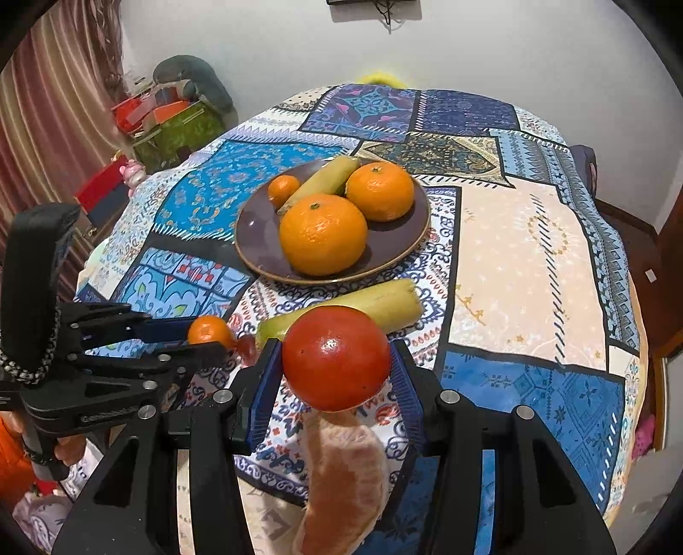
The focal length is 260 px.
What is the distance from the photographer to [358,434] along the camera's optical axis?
13.1 cm

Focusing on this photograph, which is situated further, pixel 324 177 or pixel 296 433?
pixel 324 177

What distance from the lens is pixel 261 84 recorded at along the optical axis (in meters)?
1.141

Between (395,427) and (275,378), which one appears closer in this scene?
(275,378)

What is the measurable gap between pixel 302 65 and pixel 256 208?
4.182ft

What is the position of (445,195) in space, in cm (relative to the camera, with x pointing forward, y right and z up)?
(26.2, 12.4, 9.7)

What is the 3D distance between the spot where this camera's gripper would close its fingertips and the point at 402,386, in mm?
46

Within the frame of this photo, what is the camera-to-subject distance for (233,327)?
20.4 cm

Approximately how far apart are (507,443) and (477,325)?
13.4cm

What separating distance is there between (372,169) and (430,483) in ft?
0.827

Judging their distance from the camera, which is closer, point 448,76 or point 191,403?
point 191,403

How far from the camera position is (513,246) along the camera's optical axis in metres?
0.211

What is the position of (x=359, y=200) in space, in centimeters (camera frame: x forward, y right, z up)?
(22.6, 2.3, 7.3)

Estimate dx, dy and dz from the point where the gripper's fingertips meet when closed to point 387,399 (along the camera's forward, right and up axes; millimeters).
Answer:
(29, 34, -39)

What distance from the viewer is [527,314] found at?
17.1 centimetres

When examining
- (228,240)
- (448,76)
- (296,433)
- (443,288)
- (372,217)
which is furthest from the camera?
(448,76)

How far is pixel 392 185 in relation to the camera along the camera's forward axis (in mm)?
215

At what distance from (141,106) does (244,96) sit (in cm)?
64.7

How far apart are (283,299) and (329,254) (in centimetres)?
6.2

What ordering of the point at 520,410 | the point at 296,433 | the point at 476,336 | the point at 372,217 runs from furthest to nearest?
the point at 372,217
the point at 476,336
the point at 296,433
the point at 520,410

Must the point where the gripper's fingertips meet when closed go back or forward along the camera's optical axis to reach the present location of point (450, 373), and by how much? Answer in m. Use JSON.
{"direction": "forward", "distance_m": 0.031}

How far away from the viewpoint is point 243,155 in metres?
0.395

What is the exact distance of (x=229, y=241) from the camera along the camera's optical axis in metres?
0.263

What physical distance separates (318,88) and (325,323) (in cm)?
62.4

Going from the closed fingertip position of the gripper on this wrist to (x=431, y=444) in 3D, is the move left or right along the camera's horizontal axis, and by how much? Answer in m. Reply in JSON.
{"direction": "right", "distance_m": 0.027}

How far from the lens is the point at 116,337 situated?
14.4 cm

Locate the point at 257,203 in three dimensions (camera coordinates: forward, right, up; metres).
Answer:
(0.281, -0.086, 0.089)
